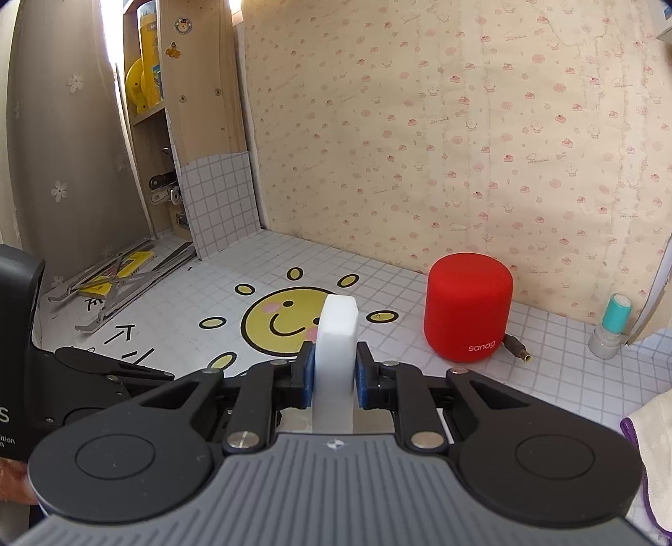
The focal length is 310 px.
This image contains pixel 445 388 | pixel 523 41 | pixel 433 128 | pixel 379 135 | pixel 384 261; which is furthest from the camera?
pixel 384 261

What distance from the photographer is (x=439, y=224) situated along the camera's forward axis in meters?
0.356

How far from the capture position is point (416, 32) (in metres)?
0.249

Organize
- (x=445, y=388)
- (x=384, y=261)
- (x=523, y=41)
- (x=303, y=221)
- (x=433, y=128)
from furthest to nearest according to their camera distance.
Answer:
(x=303, y=221)
(x=384, y=261)
(x=433, y=128)
(x=523, y=41)
(x=445, y=388)

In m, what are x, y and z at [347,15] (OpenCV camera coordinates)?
(0.013, -0.310, 0.282)

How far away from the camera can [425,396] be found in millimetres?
74

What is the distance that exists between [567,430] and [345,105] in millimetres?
386

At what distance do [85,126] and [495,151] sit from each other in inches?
25.63

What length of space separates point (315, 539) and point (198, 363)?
296 millimetres

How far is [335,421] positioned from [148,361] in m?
0.275

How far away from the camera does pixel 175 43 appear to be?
0.325 m

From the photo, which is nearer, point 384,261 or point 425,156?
point 425,156

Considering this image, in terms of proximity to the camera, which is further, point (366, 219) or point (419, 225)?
point (366, 219)

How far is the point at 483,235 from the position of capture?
12.81 inches

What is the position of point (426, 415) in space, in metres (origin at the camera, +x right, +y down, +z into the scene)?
(0.020, 0.033, 0.065)

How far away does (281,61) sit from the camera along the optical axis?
36.5cm

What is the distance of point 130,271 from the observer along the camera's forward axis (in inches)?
18.08

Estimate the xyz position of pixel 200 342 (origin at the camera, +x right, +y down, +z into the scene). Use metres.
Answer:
(-0.149, 0.075, 0.316)

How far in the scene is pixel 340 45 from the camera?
307mm

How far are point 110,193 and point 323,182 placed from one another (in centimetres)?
43.7

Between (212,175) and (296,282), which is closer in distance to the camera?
(296,282)

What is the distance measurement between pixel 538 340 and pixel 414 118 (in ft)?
0.890

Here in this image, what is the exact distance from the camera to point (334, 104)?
13.95 inches
